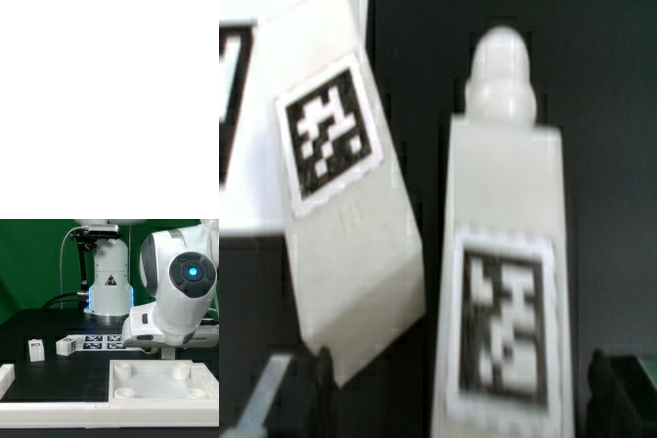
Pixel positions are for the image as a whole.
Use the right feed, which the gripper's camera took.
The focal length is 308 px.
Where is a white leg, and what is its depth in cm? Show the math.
Location: (503, 235)
Edges: (444, 232), (563, 232)
Apparent size = 563 - 444 = 119 px
Real size: about 2.9 cm
Distance = focal length * real size / apparent size = 308 * 2.9 / 119 = 7.5 cm
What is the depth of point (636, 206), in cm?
11.3
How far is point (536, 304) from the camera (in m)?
0.071
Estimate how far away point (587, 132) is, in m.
0.122
